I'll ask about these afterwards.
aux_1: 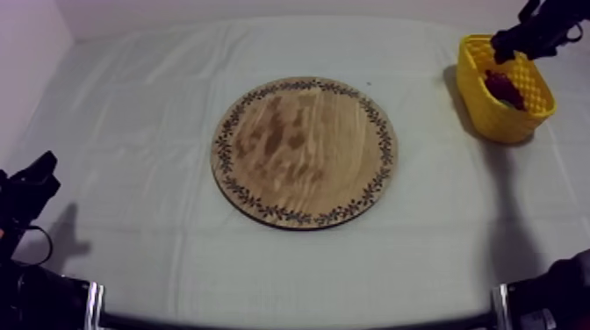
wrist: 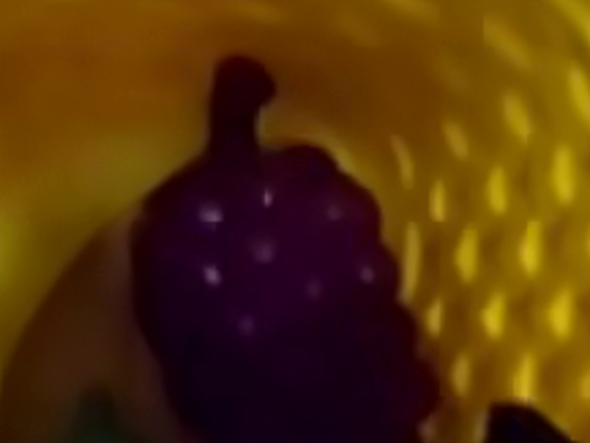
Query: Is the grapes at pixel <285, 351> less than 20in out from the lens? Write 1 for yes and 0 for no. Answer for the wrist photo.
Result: 1
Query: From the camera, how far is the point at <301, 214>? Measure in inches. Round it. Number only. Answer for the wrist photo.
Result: 9
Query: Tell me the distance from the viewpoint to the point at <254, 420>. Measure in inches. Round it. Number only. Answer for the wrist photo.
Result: 8
